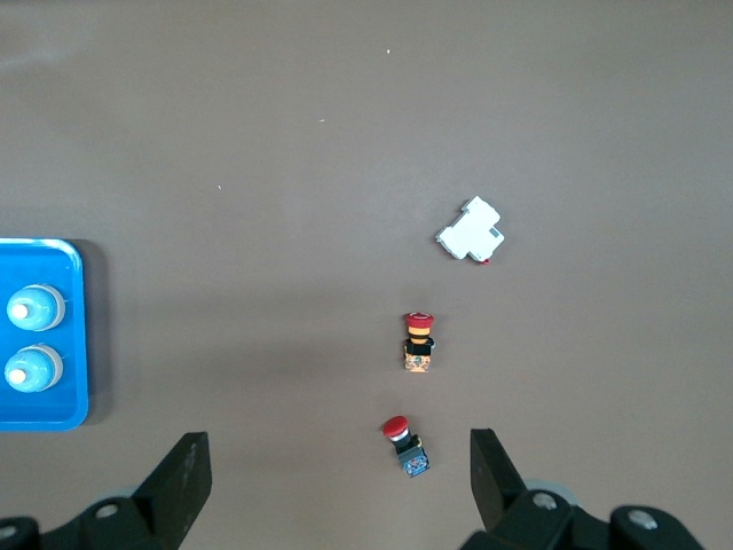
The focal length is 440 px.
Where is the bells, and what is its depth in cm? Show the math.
Location: (34, 307)
Opposite edges: (36, 284), (36, 330)
Size in the image = 330 - 284 = 46 px
Physical size ≈ 6.1 cm
Distance = focal length · physical size / size in the image = 440 · 6.1 / 46 = 58.3 cm
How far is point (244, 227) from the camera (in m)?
0.611
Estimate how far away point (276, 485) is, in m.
0.643
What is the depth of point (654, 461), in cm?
64.5
